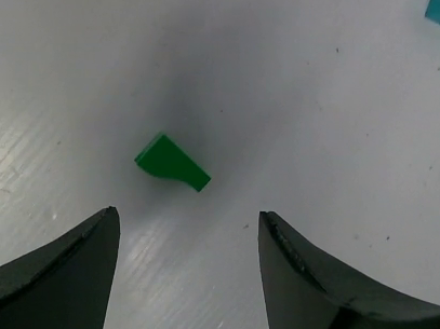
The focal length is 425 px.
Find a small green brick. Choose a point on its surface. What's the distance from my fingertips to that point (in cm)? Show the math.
Where the fingertips would meet: at (187, 217), depth ≈ 14.9 cm
Small green brick: at (172, 162), depth ≈ 19.7 cm
Forward = object depth - fingertip depth = 19.7 - 14.9 = 4.8 cm
Right of the fingertips ≈ -0.9 cm
Down from the fingertips ≈ -2.0 cm
Total distance = sqrt(forward^2 + right^2 + down^2) = sqrt(4.8^2 + (-0.9)^2 + (-2.0)^2) = 5.3 cm
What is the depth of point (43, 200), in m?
0.200
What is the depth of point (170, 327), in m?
0.224
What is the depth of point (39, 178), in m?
0.198
